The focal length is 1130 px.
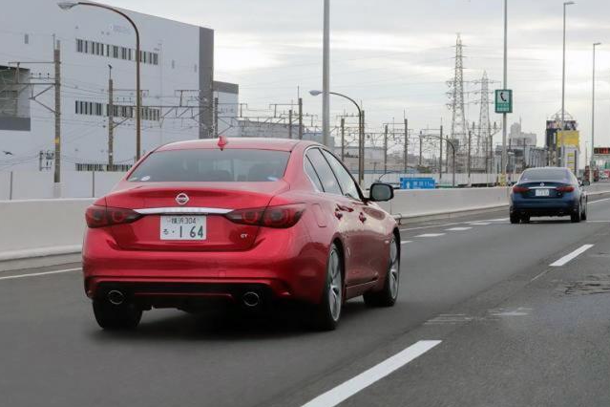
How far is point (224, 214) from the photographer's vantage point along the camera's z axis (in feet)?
25.8

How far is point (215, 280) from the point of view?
7.77 meters

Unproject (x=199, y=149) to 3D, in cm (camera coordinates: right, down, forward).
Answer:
(-82, -42, 873)

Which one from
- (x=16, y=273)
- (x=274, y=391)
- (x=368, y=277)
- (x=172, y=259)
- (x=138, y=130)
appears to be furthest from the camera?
(x=138, y=130)

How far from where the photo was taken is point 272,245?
7857mm

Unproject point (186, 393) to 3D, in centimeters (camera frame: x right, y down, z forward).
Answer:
(-63, 101, 608)

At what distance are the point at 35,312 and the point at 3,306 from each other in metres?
0.72

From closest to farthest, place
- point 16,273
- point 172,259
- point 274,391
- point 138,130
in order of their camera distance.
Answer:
point 274,391 < point 172,259 < point 16,273 < point 138,130

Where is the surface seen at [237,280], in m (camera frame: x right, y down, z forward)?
(-0.46, 0.53, 7.79)

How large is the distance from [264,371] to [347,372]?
494 millimetres

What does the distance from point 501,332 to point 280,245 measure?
188 centimetres

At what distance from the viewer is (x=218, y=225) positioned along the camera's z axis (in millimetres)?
7876

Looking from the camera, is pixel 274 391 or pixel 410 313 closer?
pixel 274 391

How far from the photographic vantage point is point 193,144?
8835 millimetres

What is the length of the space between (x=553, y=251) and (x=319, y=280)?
10.7 m

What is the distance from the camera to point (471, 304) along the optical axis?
10.6 metres

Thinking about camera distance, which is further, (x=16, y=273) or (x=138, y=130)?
(x=138, y=130)

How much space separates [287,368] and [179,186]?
5.76 ft

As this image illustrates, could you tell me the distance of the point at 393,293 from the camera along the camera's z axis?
34.9 ft

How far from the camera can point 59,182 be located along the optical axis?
51980 millimetres

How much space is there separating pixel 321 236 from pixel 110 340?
66.8 inches

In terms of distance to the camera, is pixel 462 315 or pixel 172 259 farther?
pixel 462 315

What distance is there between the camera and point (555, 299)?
35.8 feet
